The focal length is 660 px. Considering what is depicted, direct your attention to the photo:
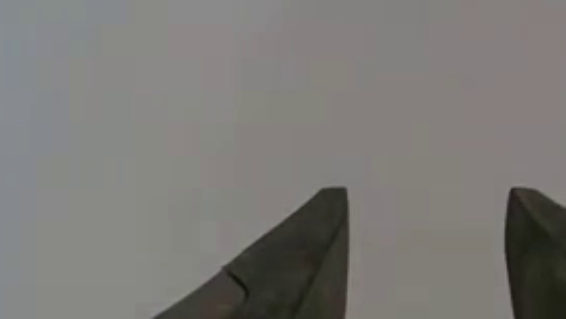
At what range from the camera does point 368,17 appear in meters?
0.256

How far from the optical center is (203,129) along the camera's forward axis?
0.253 meters

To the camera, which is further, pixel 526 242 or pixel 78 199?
pixel 78 199

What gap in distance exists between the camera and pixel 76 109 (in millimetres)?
258

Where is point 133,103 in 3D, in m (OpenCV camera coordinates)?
(-0.055, -0.022, 0.257)

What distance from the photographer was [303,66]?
0.836 ft

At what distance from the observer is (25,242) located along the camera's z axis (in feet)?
0.824

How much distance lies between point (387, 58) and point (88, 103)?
114 mm

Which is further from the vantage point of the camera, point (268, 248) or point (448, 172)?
point (448, 172)

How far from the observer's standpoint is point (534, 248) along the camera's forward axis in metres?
0.087

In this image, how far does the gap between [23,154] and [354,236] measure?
12.5cm

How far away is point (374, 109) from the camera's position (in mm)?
250

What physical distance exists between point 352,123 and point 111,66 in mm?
94

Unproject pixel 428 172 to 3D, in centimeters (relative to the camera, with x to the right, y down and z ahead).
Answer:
(5.5, 0.5, 24.5)

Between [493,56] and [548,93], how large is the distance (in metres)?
0.026

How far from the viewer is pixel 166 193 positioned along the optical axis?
0.822ft

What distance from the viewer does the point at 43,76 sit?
26.1 cm

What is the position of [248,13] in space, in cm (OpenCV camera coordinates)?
(-1.3, -5.7, 25.9)

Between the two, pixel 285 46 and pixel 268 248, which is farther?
pixel 285 46

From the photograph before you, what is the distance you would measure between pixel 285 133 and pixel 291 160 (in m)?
0.010

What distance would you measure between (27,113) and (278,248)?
20.1cm
